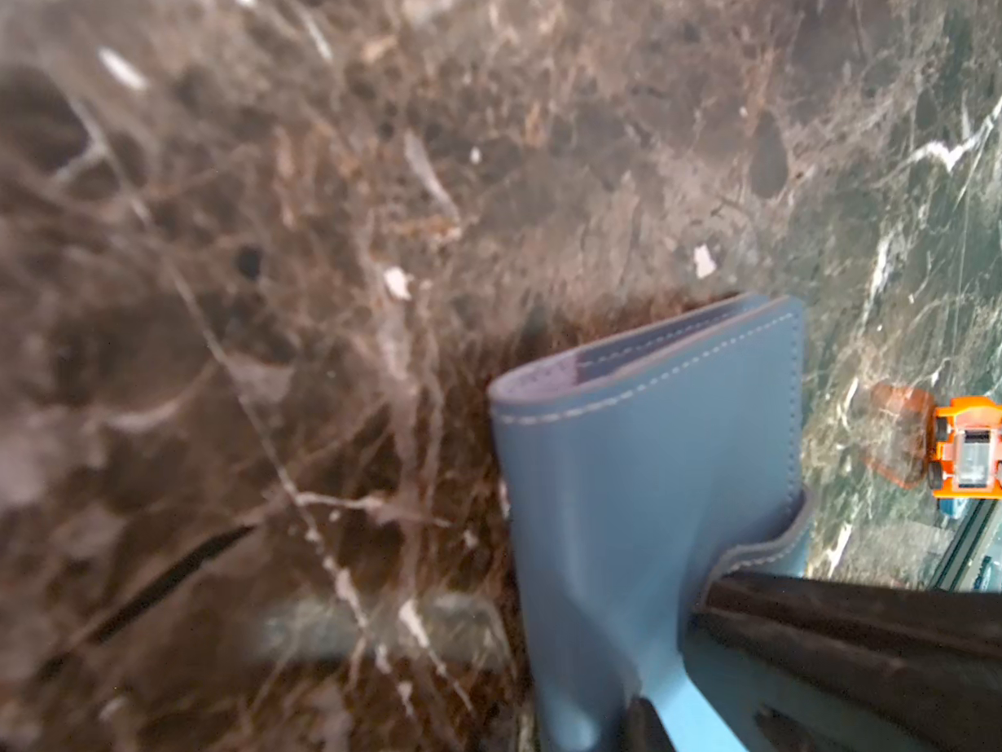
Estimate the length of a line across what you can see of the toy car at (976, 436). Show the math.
True size ≈ 4.6 cm
Opposite edges: (972, 499), (979, 396)
Apparent size = sqrt((979 - 972)^2 + (499 - 396)^2) = 103 px
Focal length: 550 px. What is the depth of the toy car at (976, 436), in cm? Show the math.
Distance = focal length * true size / apparent size = 550 * 4.6 / 103 = 24.6 cm
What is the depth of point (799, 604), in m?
0.089
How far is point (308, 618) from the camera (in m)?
0.070
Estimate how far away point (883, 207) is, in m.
0.169
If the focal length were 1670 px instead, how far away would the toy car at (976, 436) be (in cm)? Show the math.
Distance = focal length * true size / apparent size = 1670 * 4.6 / 103 = 74.6 cm
